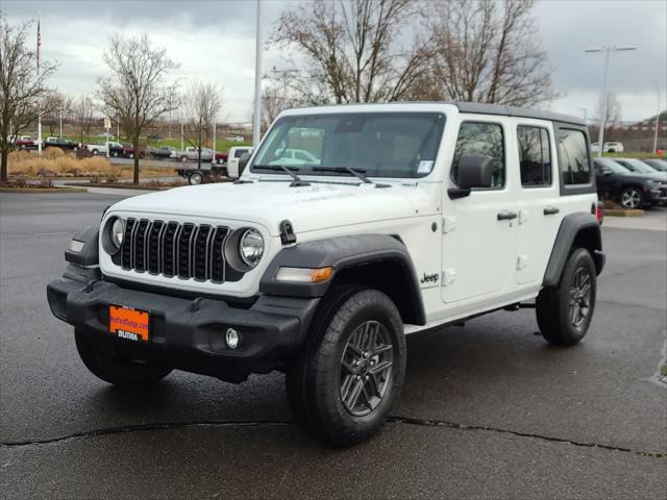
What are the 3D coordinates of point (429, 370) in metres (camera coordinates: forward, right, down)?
(5.50, 0.73, 0.91)

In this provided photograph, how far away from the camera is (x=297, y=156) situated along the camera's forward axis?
5262mm

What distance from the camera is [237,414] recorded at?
447 cm

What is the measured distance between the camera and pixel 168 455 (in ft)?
12.5

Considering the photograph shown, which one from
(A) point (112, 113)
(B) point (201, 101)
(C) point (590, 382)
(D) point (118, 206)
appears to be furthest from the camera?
(B) point (201, 101)

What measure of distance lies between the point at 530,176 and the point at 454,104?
1060 millimetres

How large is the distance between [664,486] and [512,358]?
7.61ft

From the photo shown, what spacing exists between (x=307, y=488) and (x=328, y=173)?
7.02ft

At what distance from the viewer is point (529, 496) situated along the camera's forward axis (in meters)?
3.48

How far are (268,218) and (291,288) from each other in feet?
1.22

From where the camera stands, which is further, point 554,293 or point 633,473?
point 554,293

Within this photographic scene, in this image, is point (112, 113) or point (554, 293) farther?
point (112, 113)

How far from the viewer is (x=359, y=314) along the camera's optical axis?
3795 millimetres

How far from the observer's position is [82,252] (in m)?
4.31

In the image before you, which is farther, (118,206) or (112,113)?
(112,113)

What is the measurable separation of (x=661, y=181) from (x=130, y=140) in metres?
21.1

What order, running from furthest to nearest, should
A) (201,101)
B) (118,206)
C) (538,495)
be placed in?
1. (201,101)
2. (118,206)
3. (538,495)

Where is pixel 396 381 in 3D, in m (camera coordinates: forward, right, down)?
(4.15, 0.36, 0.75)

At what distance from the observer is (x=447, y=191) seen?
459 cm

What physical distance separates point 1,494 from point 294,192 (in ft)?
7.04

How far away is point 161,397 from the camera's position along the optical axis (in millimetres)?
4730

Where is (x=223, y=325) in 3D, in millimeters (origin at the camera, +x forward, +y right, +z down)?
(3473, -523, 359)

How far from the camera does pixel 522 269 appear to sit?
5.42 meters
